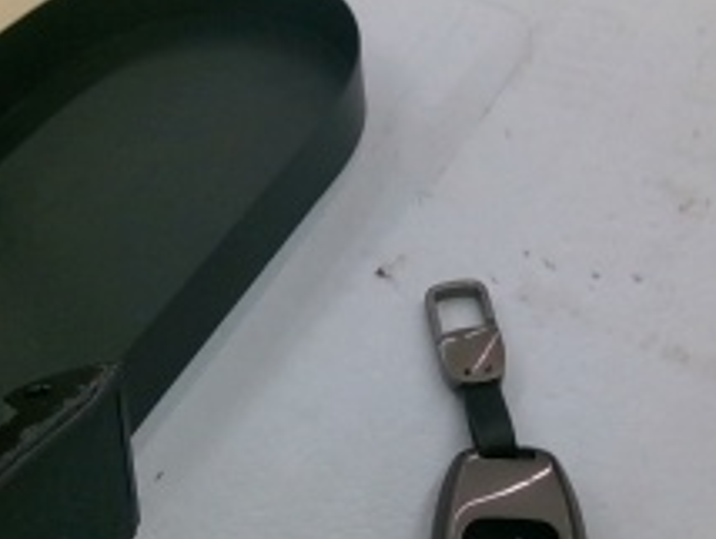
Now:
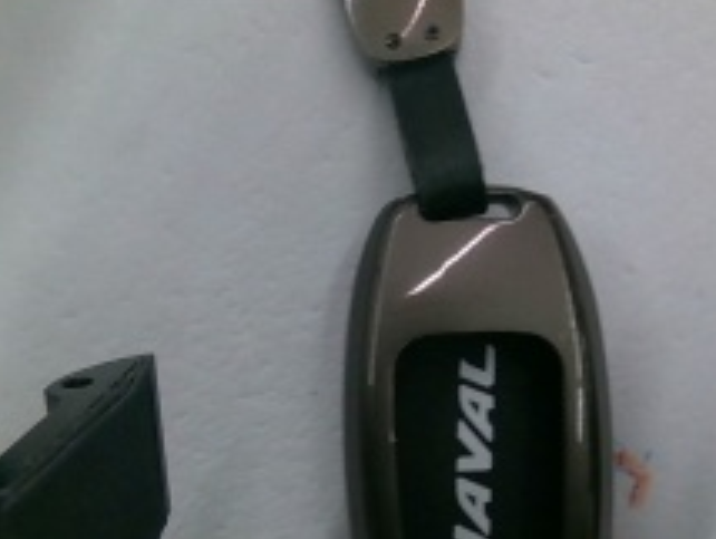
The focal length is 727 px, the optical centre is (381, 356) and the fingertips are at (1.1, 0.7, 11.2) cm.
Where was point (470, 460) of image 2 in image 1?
out of view
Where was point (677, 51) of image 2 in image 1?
[626, 390]
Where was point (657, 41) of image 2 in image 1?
[614, 384]
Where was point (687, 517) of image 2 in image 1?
out of view
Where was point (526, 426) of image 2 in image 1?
out of view
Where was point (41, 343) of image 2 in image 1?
[238, 523]
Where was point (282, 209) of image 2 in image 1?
[395, 458]
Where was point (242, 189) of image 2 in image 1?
[372, 445]
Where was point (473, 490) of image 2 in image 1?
out of view
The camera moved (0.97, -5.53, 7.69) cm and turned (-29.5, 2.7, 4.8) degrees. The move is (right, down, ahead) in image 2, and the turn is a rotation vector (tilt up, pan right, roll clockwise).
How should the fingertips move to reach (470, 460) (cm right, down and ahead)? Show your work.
Match in image 1: out of view, so can't triangulate
Estimated depth ≈ 11.9 cm
Right of the camera = (x − centre x) × depth / focal length = (470 − 381) × 11.9 / 727 = 1.5 cm
Down from the camera = (y − centre y) × depth / focal length = (460 − 356) × 11.9 / 727 = 1.7 cm
From the fingertips = (right, down, depth) − fingertips = (1.5, 1.7, 11.9) − (1.1, 0.7, 11.2) = (0.4, 1.0, 0.7) cm
Between the fingers? maybe
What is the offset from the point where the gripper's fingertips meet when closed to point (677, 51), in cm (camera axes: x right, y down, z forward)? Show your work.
Match in image 1: (626, 390)
Lens distortion: small
With the camera's turn undone = (626, 390) rotated by (29.5, -2.7, -4.8) degrees = (601, -32)
Shift in y = -32 − 51 = -83 px
Pixels from centre = -32 − 356 = -388 px
Depth = (focal length × move down − pixels from centre × move ahead) / shift = (727 × (-5.53) − (-388) × 7.69) / (-83) = (-4020.31 − (-2983.72)) / (-83) = -1036.59 / (-83) = 12.5 cm
Right of the camera = (x − centre x) × depth / focal length = (677 − 381) × 12.5 / 727 = 5.1 cm
Down from the camera = (y − centre y) × depth / focal length = (51 − 356) × 12.5 / 727 = -5.2 cm
From the fingertips = (right, down, depth) − fingertips = (5.1, -5.2, 12.5) − (1.1, 0.7, 11.2) = (4.0, -5.9, 1.3) cm
Between the fingers? no
